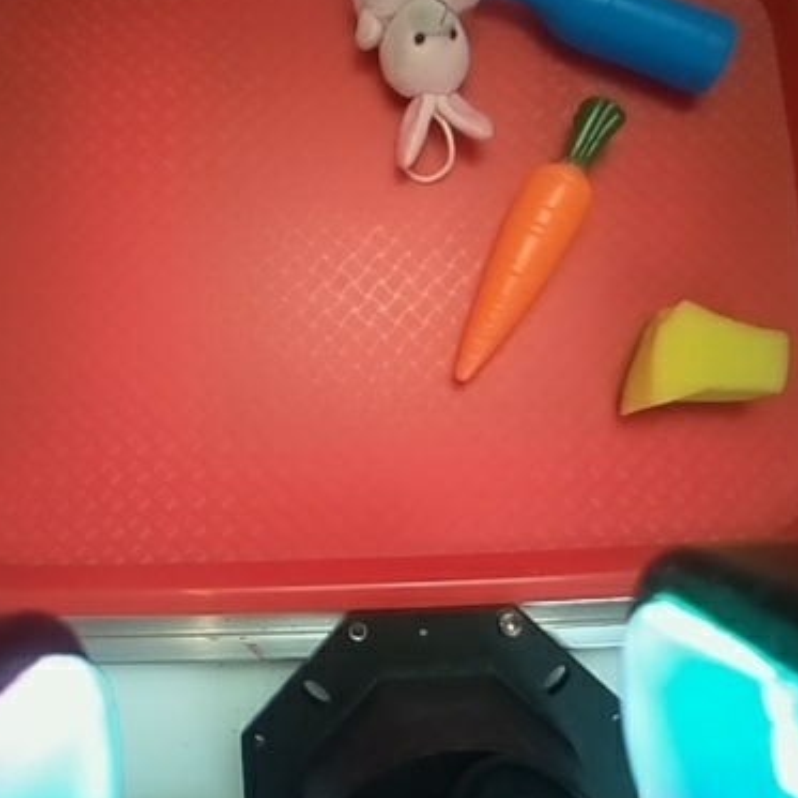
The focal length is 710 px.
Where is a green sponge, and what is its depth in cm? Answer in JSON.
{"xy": [702, 358], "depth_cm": 25.6}
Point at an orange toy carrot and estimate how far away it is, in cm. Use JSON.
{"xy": [529, 264], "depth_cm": 26.7}
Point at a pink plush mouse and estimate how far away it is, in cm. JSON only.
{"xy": [420, 35], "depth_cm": 26.3}
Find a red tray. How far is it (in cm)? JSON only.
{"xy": [155, 578], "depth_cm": 27.1}
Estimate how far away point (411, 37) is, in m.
0.26
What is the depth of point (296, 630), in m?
0.28
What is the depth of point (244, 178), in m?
0.29
